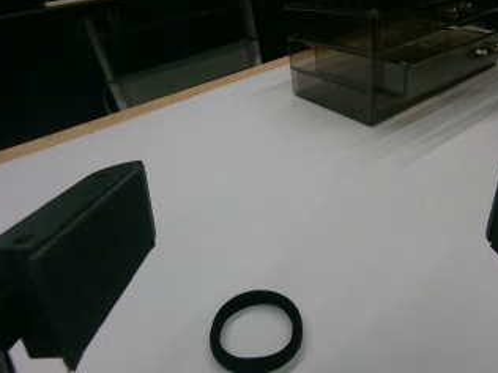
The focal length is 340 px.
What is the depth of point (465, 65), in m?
0.36
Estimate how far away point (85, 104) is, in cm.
163.3
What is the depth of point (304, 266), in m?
0.21
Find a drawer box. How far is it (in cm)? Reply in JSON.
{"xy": [374, 63], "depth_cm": 30.7}
